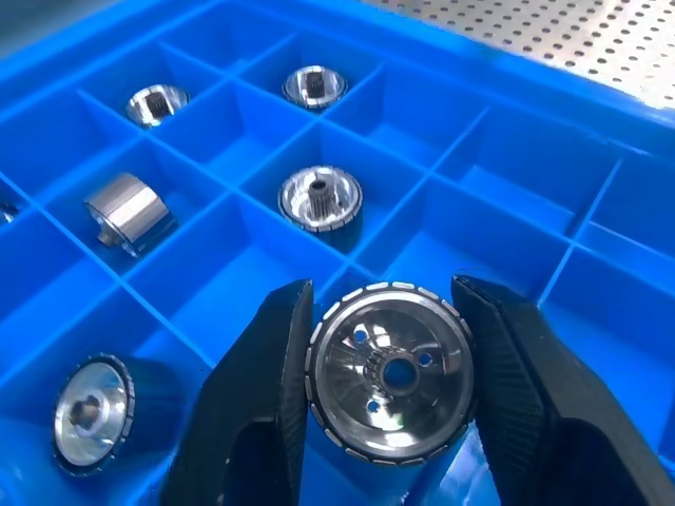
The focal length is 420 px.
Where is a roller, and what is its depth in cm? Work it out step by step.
Pixel: (388, 369)
Edge pixels: (390, 283), (390, 465)
Apparent size = 465 − 283 = 182 px
Real size ≈ 3.5 cm
Depth = focal length × real size / apparent size = 420 × 3.5 / 182 = 8.1 cm
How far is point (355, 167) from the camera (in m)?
0.18
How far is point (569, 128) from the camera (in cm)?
15.9
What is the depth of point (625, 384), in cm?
14.1
